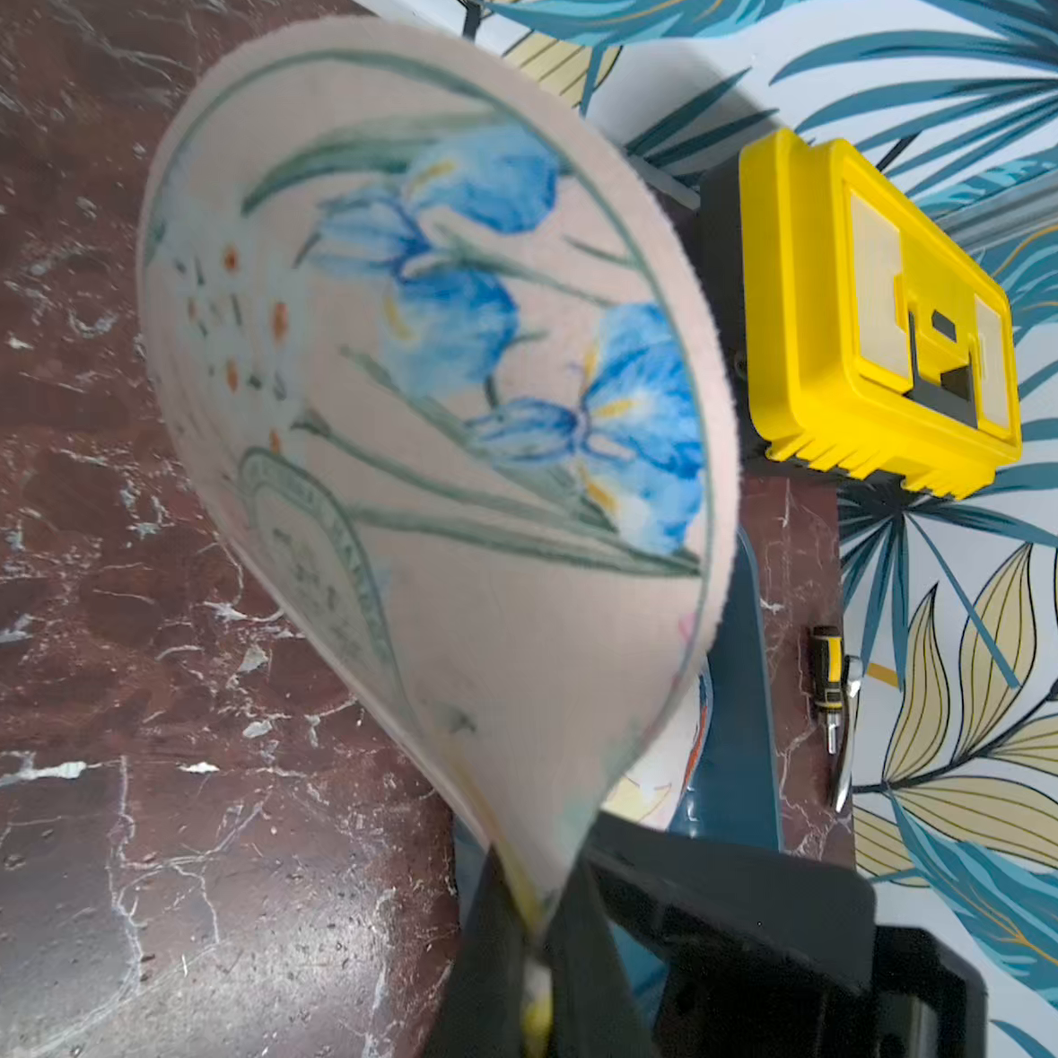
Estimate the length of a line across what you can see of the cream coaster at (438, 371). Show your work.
Physical size ≈ 9.8 cm
Opposite edges: (210, 71), (689, 696)
Size in pixels = √((689 - 210)² + (696 - 71)²) = 787 px
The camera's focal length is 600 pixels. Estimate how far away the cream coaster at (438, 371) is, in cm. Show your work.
Distance = focal length · physical size / size in pixels = 600 · 9.8 / 787 = 7.5 cm
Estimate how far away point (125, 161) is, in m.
0.282
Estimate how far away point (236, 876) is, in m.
0.286
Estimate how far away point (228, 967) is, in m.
0.280
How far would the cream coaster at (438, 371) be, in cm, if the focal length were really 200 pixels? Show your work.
Distance = focal length · physical size / size in pixels = 200 · 9.8 / 787 = 2.5 cm
